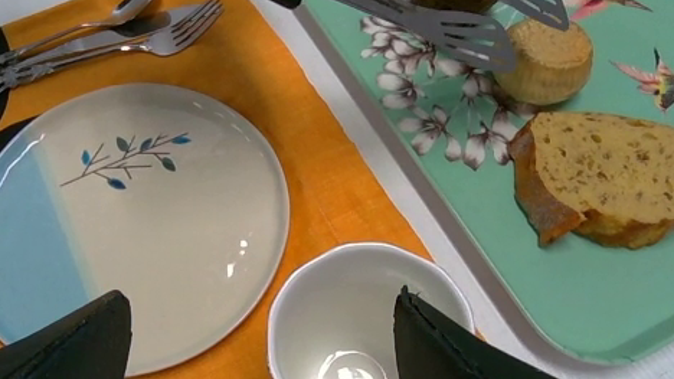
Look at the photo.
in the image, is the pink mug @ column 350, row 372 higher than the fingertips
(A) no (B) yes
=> A
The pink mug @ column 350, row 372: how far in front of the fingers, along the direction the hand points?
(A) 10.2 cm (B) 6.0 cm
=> B
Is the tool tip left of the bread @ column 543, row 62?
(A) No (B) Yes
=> B
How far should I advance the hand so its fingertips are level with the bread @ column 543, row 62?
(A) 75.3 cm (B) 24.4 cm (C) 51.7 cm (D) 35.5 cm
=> B
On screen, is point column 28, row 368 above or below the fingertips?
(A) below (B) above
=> A
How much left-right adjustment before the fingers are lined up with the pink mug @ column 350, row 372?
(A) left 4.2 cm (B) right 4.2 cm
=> B
